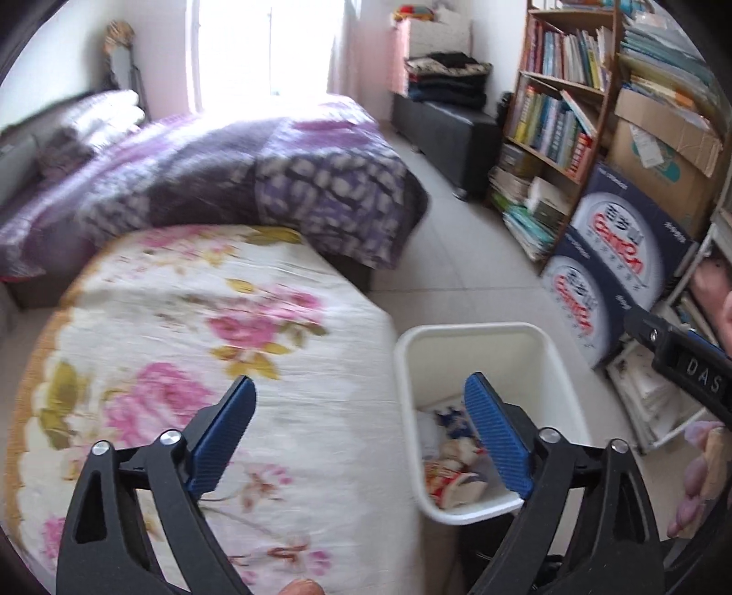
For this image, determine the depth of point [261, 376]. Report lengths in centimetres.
27.3 cm

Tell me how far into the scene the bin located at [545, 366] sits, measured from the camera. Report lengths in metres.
0.316 m

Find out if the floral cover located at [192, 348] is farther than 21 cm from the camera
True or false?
True

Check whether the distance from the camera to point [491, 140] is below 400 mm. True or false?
False

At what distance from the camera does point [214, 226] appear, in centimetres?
46.2 cm

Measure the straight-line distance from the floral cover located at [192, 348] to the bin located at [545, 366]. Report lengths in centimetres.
45.0 cm

